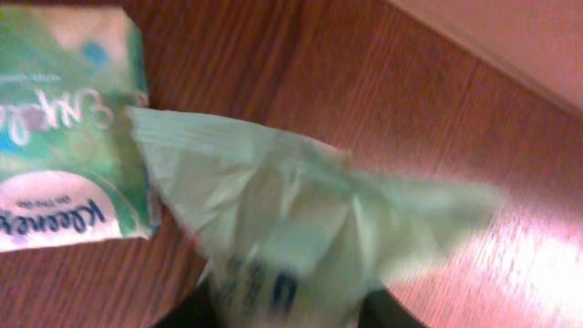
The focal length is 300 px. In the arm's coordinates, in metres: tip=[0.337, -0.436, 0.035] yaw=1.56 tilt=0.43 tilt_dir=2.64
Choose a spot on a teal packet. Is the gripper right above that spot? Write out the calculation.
Teal packet: pixel (77, 197)
Spot straight below the gripper: (279, 253)
Error right in the image ≈ -0.063 m
Error up in the image ≈ 0.024 m
Image right, in the arm's axes = (cos(yaw), sin(yaw)) = (cos(1.56), sin(1.56)) = (0.011, 1.000)
Image up, in the arm's axes = (-sin(yaw), cos(yaw)) = (-1.000, 0.011)
Move = error right × image right + error up × image up = -0.063 × (0.011, 1.000) + 0.024 × (-1.000, 0.011) = (-0.025, -0.063) m
Target = tip + move = (0.337, -0.436) + (-0.025, -0.063) = (0.312, -0.499) m
Distance to move = √((-0.025)² + (-0.063)²) = 0.068 m
Lined up (within 0.02 m)? 0.068 ≥ 0.02, so no
